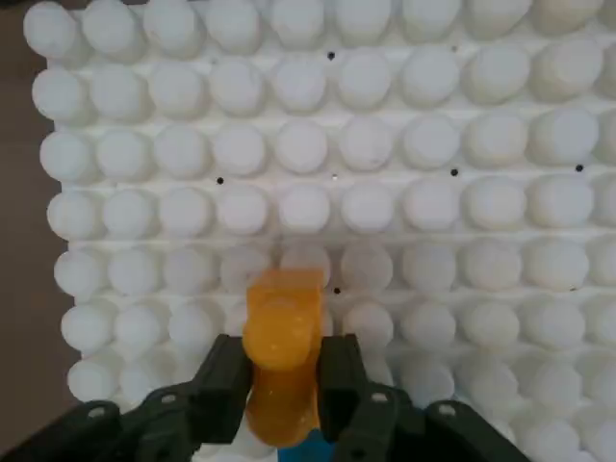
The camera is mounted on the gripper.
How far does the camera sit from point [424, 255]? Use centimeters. The camera is separated from point [424, 255] by 18.8 cm.
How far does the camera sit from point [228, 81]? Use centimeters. The camera is separated from point [228, 81] by 18.3 cm.
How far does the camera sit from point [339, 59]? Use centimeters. The camera is separated from point [339, 59] by 19.1 cm.
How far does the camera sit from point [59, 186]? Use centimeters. The camera is separated from point [59, 186] by 23.4 cm.
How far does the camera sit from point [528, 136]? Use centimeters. The camera is separated from point [528, 136] by 18.0 cm.
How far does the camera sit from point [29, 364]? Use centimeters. The camera is separated from point [29, 364] by 24.8 cm.
